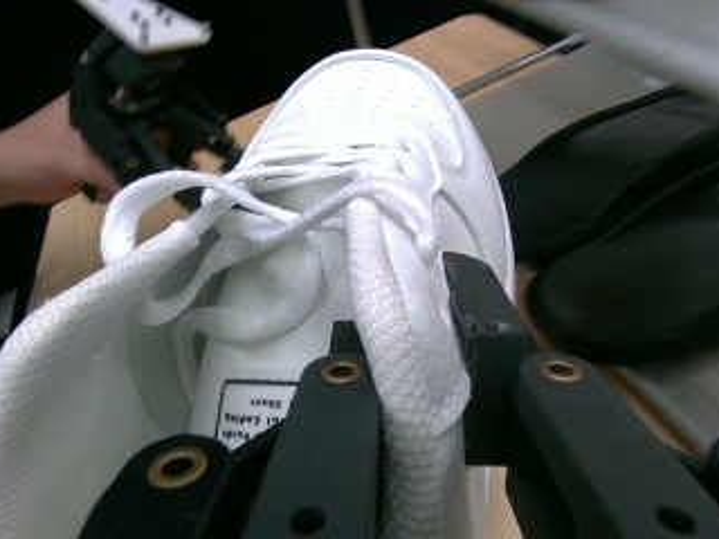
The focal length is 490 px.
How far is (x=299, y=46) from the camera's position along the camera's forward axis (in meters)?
1.203

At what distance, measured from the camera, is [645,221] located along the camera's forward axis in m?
0.314

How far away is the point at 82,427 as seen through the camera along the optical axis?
9.2 cm

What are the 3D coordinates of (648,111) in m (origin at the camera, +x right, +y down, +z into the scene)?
(0.237, -0.130, 0.387)

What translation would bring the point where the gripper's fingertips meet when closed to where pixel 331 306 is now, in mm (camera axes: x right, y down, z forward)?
(-22, 3, 17)

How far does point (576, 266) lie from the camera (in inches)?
12.06

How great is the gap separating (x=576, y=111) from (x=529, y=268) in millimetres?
200

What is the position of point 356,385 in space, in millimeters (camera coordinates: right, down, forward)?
(0, 17, 70)

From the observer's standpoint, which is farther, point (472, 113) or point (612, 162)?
point (472, 113)

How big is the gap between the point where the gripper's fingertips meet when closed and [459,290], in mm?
22

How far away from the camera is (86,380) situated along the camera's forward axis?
3.63 inches

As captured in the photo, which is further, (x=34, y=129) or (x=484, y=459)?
(x=34, y=129)

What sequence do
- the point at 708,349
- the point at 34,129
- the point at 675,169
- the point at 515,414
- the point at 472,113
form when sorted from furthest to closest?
1. the point at 472,113
2. the point at 34,129
3. the point at 675,169
4. the point at 708,349
5. the point at 515,414

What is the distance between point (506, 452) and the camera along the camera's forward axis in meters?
0.078

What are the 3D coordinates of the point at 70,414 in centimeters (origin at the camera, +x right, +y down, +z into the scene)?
(-5.1, 2.6, 8.9)

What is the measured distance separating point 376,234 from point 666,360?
0.252 m

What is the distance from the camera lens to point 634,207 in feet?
1.033

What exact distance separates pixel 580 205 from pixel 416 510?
318 millimetres

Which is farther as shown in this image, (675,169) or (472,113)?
(472,113)

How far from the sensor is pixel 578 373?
0.071 m

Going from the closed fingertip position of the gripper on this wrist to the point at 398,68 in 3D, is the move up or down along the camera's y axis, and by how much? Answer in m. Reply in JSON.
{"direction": "up", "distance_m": 0.081}

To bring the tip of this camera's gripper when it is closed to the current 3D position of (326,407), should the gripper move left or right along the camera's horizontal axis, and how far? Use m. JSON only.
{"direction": "left", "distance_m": 0.019}

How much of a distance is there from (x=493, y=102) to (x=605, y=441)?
0.491 m

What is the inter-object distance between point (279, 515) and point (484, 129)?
469 mm

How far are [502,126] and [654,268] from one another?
0.742 ft

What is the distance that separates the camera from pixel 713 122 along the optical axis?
368mm

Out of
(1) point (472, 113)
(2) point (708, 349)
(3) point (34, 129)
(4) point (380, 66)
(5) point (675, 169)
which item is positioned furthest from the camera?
(1) point (472, 113)
